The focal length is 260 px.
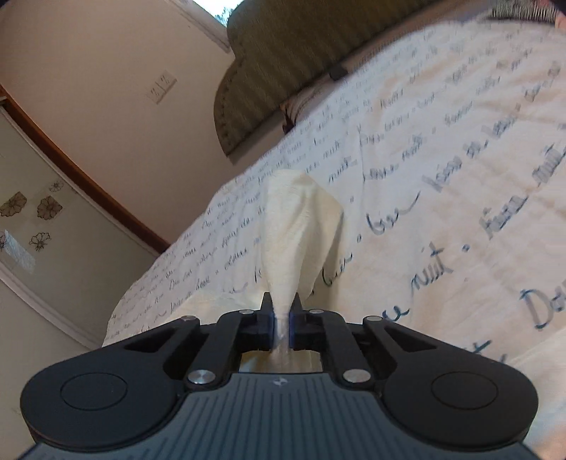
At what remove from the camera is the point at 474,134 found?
0.565ft

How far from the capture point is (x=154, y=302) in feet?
1.708

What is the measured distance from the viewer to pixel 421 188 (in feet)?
0.616

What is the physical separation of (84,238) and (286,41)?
57.26 inches

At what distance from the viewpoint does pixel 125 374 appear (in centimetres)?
5.0

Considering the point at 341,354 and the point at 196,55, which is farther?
the point at 196,55

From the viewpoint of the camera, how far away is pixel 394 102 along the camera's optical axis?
0.307 m

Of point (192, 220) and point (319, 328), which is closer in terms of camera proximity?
point (319, 328)

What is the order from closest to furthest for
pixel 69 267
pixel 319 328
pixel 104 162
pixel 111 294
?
pixel 319 328 < pixel 69 267 < pixel 111 294 < pixel 104 162

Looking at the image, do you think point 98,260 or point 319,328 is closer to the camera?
point 319,328

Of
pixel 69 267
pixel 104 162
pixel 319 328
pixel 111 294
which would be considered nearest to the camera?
pixel 319 328

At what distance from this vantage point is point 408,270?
0.509 feet

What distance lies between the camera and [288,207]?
0.563 ft

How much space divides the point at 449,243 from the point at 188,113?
4.583ft

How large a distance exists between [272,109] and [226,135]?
10.63 inches

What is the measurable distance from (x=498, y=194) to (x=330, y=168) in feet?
0.714

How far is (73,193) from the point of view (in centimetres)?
122.6

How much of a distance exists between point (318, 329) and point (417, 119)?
0.866ft

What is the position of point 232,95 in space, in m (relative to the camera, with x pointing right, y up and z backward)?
(-0.241, 0.699, -1.147)

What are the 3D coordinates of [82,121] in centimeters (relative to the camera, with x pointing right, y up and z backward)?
(-120.9, 70.5, -114.7)

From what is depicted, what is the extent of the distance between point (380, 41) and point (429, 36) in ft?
2.603

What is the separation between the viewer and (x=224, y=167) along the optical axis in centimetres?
141.3

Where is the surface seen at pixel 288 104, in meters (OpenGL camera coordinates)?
(0.029, 0.610, -1.108)
